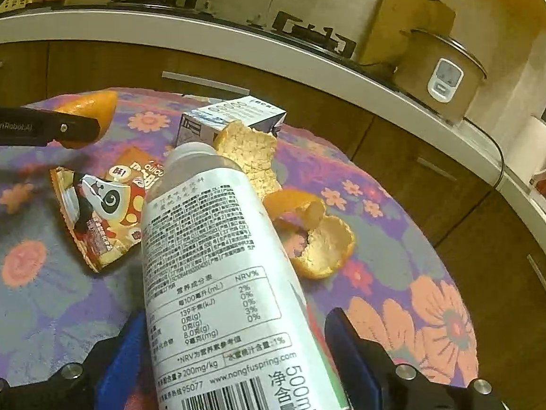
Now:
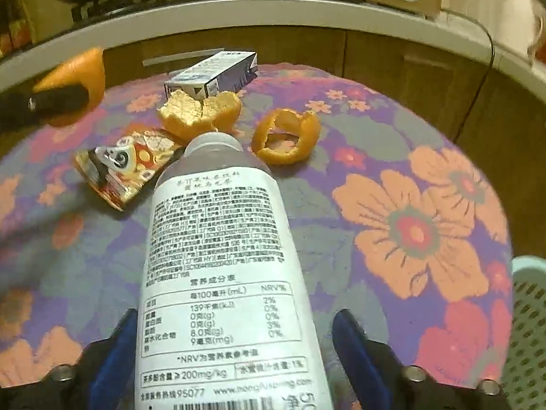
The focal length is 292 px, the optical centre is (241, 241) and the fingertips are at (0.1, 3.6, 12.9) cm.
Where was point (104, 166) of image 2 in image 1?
[88, 205]
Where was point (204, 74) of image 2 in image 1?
[229, 120]
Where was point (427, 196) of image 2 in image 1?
[420, 337]
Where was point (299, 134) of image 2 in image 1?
[310, 230]
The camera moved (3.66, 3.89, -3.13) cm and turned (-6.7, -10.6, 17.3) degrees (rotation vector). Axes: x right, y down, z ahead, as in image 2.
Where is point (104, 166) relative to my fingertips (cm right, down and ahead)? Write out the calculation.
In image 1: (88, 205)
Lens distortion: too large to triangulate
Depth ≈ 19.6 cm
Right of the camera ≈ -10.3 cm
Down from the camera ≈ -5.6 cm
From the fingertips = (right, down, depth) − fingertips = (-10.3, -5.6, 19.6) − (0.1, 3.6, 12.9) = (-10.4, -9.2, 6.7) cm
Would the fingertips close on that exact spot? no
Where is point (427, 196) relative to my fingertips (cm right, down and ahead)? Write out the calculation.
In image 1: (420, 337)
Lens distortion: too large to triangulate
Depth ≈ 18.8 cm
Right of the camera ≈ 14.2 cm
Down from the camera ≈ -3.5 cm
From the fingertips = (right, down, depth) − fingertips = (14.2, -3.5, 18.8) − (0.1, 3.6, 12.9) = (14.1, -7.1, 5.9) cm
Would the fingertips close on that exact spot? no
